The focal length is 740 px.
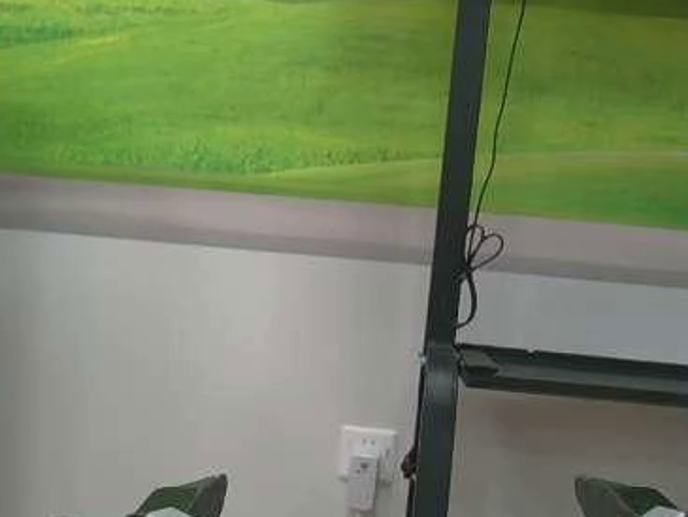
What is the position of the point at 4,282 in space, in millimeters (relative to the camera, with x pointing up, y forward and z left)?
(-39, 1194, 541)

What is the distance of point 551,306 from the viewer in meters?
1.107

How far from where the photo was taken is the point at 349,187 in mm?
1135

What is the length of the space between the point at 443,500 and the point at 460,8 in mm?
622

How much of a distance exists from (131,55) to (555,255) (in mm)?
712

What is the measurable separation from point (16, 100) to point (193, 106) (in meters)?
0.283

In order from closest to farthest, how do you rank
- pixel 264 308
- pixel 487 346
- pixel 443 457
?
1. pixel 443 457
2. pixel 487 346
3. pixel 264 308

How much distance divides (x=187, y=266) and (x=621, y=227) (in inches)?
26.04

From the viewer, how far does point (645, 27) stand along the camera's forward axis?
1.086 meters

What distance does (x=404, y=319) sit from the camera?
113.0cm

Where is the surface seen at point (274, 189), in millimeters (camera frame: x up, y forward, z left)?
(103, 1147, 106)

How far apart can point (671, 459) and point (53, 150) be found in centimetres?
106.8

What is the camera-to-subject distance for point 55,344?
118.8cm

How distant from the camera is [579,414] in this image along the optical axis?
1.104m

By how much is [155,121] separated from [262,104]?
0.169 metres

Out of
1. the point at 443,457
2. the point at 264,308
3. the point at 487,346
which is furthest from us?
the point at 264,308

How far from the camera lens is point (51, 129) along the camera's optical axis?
1.181m

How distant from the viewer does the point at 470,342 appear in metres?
1.121

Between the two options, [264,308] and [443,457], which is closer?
[443,457]

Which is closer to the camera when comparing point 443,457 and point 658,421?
point 443,457

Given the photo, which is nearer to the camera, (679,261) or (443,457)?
(443,457)

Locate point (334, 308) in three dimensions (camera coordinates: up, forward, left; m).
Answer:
(-0.078, 1.140, 0.014)

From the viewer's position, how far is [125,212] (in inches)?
46.14
